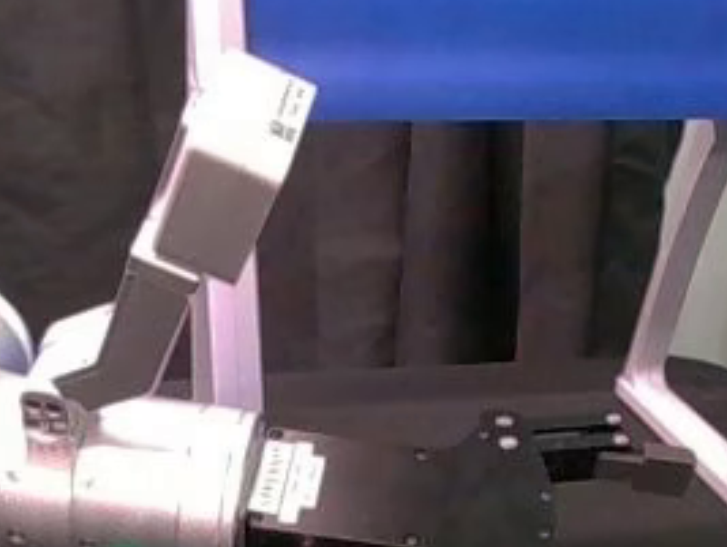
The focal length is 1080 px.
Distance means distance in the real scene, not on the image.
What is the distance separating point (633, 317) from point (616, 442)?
53.2 centimetres

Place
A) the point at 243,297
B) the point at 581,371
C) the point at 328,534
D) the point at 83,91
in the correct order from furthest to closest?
1. the point at 83,91
2. the point at 581,371
3. the point at 243,297
4. the point at 328,534

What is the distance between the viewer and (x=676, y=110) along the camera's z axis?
52.7cm

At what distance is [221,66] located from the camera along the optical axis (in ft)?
0.849

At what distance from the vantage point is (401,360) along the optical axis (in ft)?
3.495

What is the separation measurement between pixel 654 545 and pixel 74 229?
799mm

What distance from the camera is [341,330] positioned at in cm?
110.9

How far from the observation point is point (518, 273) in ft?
3.255

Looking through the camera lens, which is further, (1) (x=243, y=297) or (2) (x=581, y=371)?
(2) (x=581, y=371)

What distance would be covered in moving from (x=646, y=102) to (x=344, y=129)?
1.794 feet

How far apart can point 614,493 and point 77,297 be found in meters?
0.757

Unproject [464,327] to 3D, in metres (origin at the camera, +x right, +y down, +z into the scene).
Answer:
(0.097, 0.053, 1.026)

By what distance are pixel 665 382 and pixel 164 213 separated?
0.500 meters

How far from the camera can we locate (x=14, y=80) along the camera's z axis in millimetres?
1125

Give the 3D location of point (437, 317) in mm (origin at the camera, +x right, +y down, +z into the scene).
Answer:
(70, 43, 1019)

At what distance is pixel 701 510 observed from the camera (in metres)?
0.566

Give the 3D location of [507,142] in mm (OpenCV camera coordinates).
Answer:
(130, -115, 978)

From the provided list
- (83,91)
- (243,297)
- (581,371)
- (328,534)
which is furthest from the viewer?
(83,91)

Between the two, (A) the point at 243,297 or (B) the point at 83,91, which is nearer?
(A) the point at 243,297

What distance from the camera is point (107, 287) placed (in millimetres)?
1180

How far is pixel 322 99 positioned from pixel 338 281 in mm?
615

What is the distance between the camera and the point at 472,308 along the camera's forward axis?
3.358ft

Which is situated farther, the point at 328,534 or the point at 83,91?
the point at 83,91
